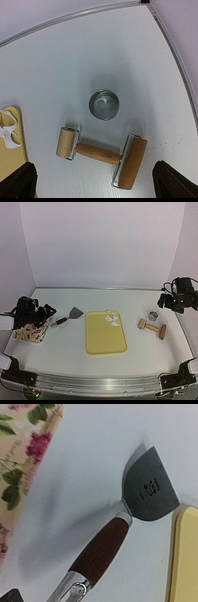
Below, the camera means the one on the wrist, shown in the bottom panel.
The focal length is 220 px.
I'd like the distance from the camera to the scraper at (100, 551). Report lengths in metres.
About 0.17 m from the camera.
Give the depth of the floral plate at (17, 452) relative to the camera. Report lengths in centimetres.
Estimated at 18 cm.
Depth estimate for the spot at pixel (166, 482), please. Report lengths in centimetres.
I'd say 27 cm.
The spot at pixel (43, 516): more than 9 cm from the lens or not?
Yes
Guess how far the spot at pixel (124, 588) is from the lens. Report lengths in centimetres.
24 cm from the camera.
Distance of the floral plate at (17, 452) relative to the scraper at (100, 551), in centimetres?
It comes to 11 cm.
